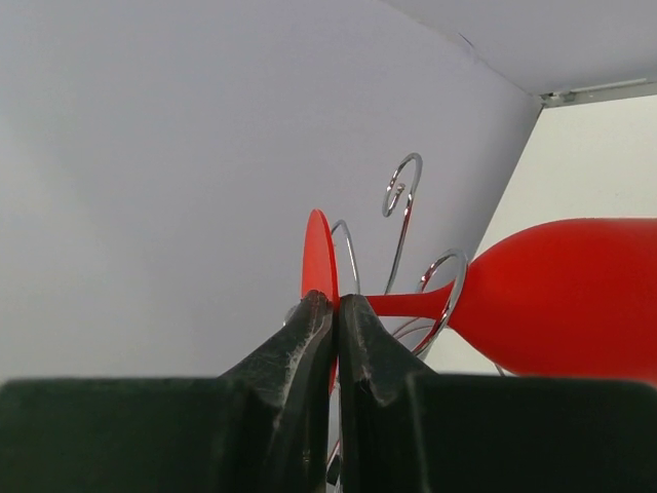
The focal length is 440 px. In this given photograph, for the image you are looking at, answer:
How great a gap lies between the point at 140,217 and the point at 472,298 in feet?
1.941

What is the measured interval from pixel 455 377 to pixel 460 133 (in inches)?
30.40

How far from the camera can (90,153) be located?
0.622 meters

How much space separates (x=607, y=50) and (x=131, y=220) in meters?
0.681

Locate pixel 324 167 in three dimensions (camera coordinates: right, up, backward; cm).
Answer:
(-0.5, 12.5, -70.6)

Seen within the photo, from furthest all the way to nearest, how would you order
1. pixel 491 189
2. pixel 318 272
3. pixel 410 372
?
pixel 491 189 → pixel 318 272 → pixel 410 372

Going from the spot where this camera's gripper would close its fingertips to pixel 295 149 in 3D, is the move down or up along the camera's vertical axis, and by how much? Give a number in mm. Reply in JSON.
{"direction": "up", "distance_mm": 168}

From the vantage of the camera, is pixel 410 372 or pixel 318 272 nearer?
pixel 410 372

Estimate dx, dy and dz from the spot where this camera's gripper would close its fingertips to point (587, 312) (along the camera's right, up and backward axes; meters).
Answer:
(0.091, -0.006, -0.007)

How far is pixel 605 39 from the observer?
1.706 feet

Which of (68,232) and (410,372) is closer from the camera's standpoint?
(410,372)

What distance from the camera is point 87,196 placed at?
63.3cm

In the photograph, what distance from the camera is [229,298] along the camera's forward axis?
0.716 meters

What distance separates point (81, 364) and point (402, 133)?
0.618 metres

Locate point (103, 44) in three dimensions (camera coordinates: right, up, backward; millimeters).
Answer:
(-301, 270, -598)

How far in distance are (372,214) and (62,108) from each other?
1.548ft

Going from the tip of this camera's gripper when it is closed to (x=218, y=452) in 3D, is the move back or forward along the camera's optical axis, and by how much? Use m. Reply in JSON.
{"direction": "back", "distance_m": 0.112}

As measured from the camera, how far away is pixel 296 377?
0.077 metres

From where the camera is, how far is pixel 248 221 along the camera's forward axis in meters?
0.696

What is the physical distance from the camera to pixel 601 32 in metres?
0.508

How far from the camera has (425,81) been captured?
28.10 inches

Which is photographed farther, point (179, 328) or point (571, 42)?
point (179, 328)

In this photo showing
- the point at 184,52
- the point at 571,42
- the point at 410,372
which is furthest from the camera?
the point at 184,52

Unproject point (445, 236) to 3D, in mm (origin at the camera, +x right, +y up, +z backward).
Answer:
(209, 17, -784)

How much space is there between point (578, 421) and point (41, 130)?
28.22 inches

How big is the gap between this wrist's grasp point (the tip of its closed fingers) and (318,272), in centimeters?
1.6

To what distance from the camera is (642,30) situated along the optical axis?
18.64 inches
